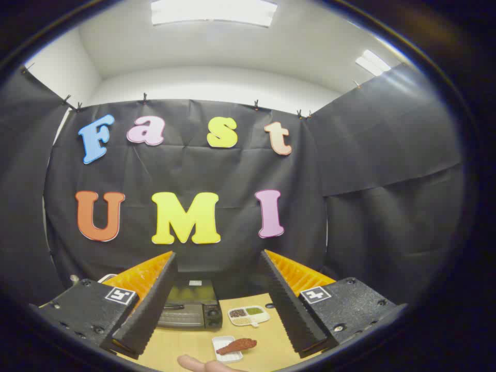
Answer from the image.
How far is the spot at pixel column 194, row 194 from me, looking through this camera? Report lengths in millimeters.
811 millimeters.
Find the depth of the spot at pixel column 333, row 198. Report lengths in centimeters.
94.5 centimeters.
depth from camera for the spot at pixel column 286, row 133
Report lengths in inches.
43.1 inches.
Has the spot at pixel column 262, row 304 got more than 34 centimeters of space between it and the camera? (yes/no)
Yes.
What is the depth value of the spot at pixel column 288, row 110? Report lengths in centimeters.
118.9 centimeters.
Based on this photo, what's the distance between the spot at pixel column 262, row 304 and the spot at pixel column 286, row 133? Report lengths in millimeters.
1192 millimeters.
